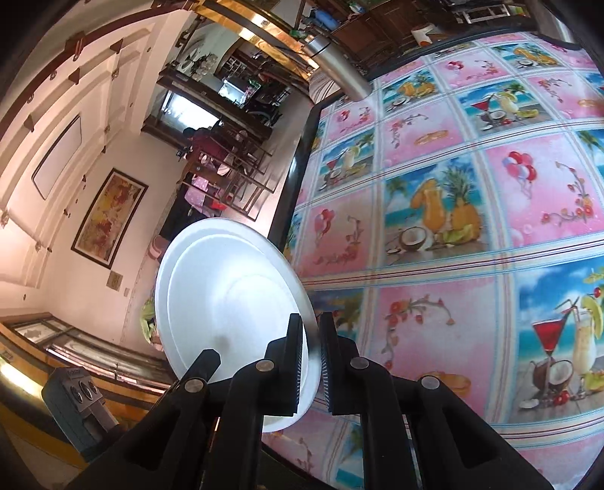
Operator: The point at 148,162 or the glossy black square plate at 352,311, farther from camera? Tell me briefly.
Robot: No glossy black square plate in view, so I can't say.
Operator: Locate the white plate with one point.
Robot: 230,294
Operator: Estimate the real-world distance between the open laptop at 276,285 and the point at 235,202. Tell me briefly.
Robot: I don't see any open laptop in this image.
